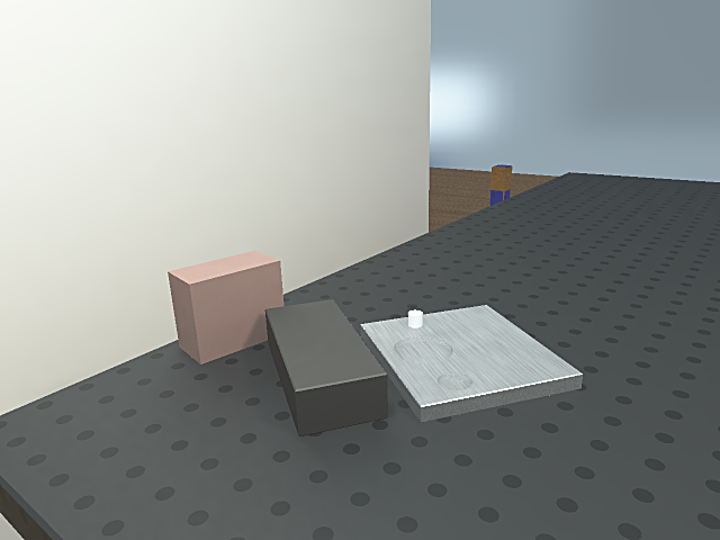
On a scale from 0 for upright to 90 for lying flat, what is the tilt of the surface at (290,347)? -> 90°
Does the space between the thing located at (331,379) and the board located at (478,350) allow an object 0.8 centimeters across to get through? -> Yes
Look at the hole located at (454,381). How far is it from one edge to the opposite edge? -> 2.0 centimeters
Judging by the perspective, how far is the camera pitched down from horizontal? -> 19°
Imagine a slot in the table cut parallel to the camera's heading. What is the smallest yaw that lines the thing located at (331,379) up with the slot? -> 17°
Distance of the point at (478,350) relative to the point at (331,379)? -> 11.1 centimeters
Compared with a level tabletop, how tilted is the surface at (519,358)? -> 0°
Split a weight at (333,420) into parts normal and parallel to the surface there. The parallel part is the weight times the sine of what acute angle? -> 90°
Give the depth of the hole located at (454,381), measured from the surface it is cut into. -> 0.5 centimeters
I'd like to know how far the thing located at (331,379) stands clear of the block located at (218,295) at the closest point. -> 0.7 centimeters
